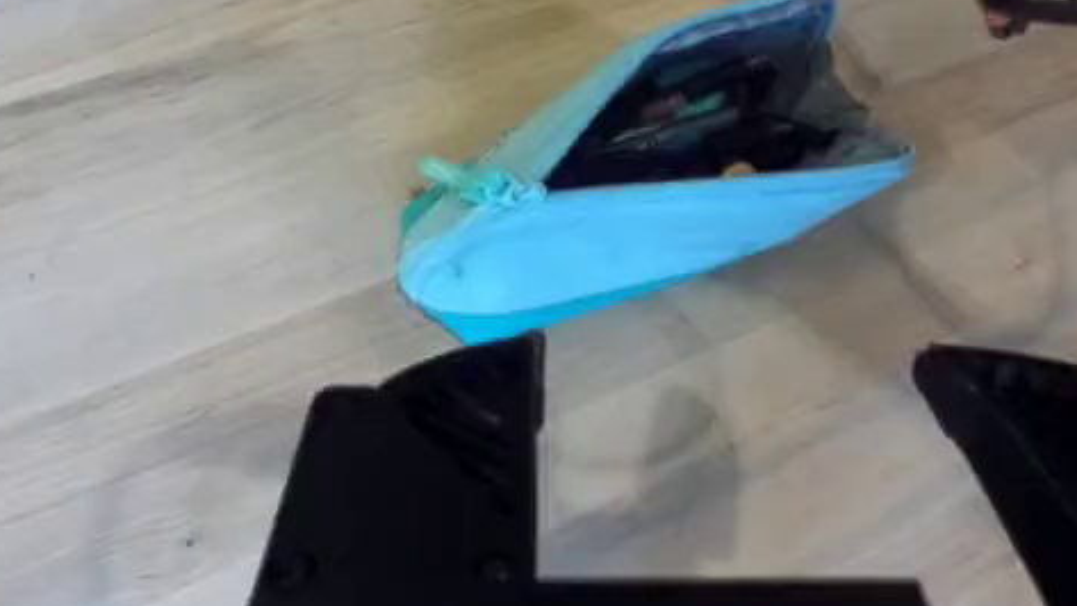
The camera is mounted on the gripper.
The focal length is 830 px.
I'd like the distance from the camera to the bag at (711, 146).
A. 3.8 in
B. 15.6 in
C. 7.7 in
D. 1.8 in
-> B
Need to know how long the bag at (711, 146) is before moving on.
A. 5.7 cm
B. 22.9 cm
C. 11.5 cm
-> B
